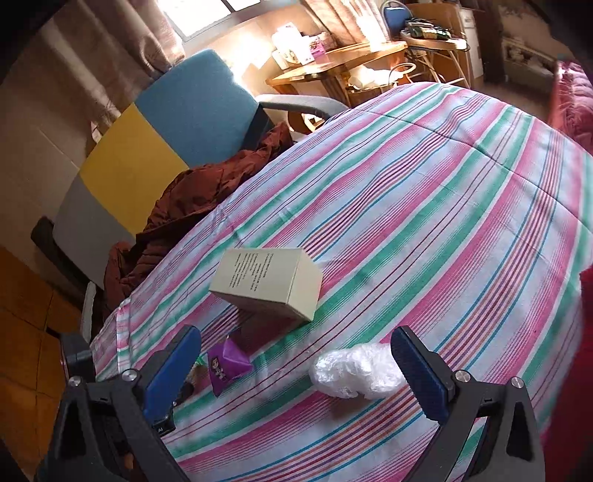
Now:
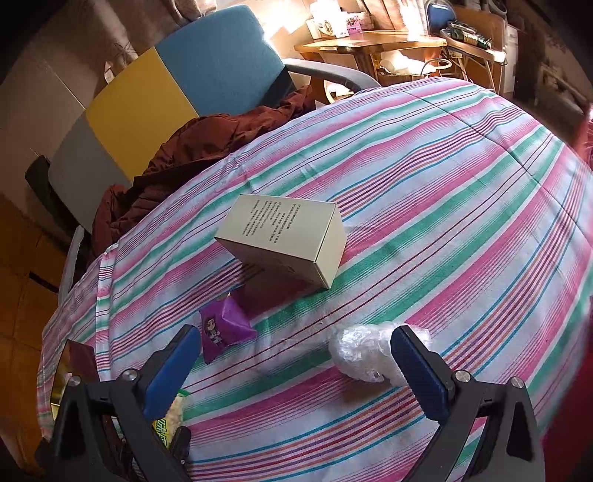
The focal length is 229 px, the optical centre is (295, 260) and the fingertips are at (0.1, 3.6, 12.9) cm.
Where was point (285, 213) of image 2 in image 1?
[261, 263]
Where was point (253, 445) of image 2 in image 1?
[263, 462]
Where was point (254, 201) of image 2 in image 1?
[237, 255]
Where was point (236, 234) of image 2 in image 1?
[225, 286]
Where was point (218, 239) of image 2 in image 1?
[212, 292]
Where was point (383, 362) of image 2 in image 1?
[352, 381]
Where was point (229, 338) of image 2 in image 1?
[231, 373]
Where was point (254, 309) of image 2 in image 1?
[251, 346]
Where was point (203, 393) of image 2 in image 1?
[217, 422]
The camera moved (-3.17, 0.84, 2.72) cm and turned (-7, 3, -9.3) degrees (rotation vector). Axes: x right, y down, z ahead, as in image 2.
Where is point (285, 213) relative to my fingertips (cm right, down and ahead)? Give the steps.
Same point in image 1: (261, 263)
Lens distortion: small
With the camera's turn undone = (261, 263) rotated by (7, -3, 9.3) degrees = (251, 228)
Disparity in x = 251 - 285 = -34 px
Pixels from centre = 251 - 295 = -44 px
Depth = (focal length × move right - pixels from centre × move ahead) / disparity = (229 × (-3.17) - (-44) × 2.72) / (-34) = (-725.93 - (-119.68)) / (-34) = -606.25 / (-34) = 17.8 cm
Right of the camera = (x - centre x) × depth / focal length = (285 - 295) × 17.8 / 229 = -0.8 cm
Down from the camera = (y - centre y) × depth / focal length = (213 - 260) × 17.8 / 229 = -3.7 cm
Offset = (right, down, depth) - fingertips = (-0.8, -3.7, 17.8) - (0.1, 3.6, 12.9) = (-0.9, -7.3, 4.9) cm
Would the fingertips close on that exact spot? no
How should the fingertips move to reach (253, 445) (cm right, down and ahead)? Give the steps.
Same point in image 1: (263, 462)
Lens distortion: too large to triangulate
Depth ≈ 14.0 cm
Right of the camera ≈ -3.5 cm
Down from the camera ≈ 15.3 cm
Offset = (right, down, depth) - fingertips = (-3.5, 15.3, 14.0) - (0.1, 3.6, 12.9) = (-3.6, 11.7, 1.1) cm
Would the fingertips close on that exact spot? no
